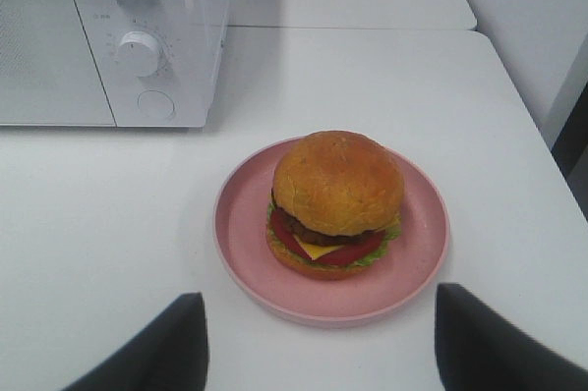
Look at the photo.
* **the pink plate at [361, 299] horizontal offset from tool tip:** 3.8 centimeters to the right
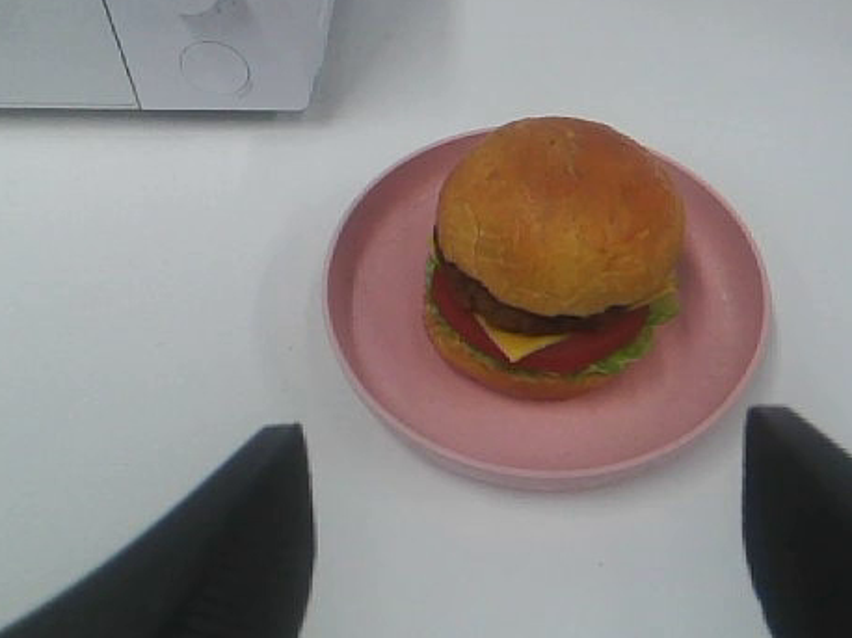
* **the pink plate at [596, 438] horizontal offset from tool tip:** 3.5 centimeters to the right
